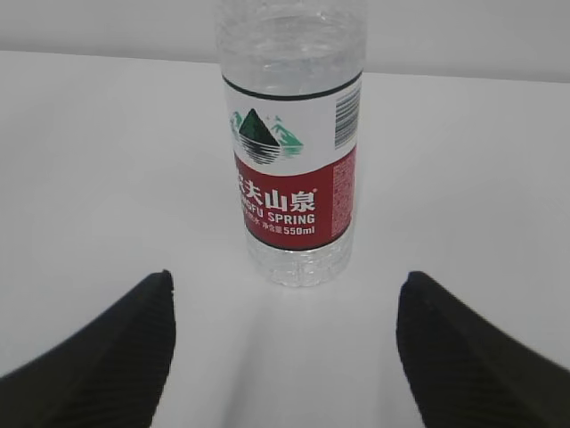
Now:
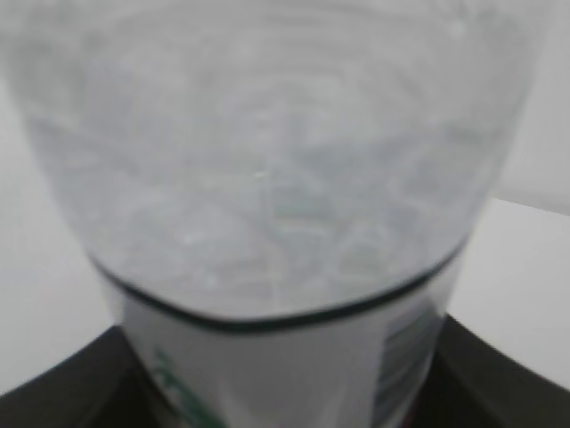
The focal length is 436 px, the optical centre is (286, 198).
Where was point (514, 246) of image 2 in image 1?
[432, 101]
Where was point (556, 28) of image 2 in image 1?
out of view
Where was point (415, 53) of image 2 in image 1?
out of view
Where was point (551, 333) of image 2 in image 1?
[457, 143]
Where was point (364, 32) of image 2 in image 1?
out of view
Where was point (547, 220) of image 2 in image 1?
[456, 82]
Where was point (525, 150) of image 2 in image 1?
[434, 32]
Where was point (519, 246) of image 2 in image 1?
[436, 100]
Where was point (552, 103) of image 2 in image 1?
out of view
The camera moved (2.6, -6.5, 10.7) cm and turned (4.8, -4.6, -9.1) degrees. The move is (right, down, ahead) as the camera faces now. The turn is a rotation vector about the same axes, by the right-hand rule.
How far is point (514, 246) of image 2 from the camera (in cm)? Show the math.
Match in image 1: (432, 101)
Lens distortion: small
Corrected for the turn = (432, 101) rotated by (-4.8, 4.6, 9.1) degrees = (481, 164)
Shift in y = 164 - 246 = -82 px
Pixels from centre = 164 - 198 = -34 px
Depth = (focal length * move down - pixels from centre * move ahead) / shift = (436 * (-6.5) - (-34) * 10.7) / (-82) = (-2834 - (-363.8)) / (-82) = -2470.2 / (-82) = 30.1 cm
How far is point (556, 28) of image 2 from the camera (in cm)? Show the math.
Match in image 1: out of view, so can't triangulate
Estimated depth ~ 27.4 cm
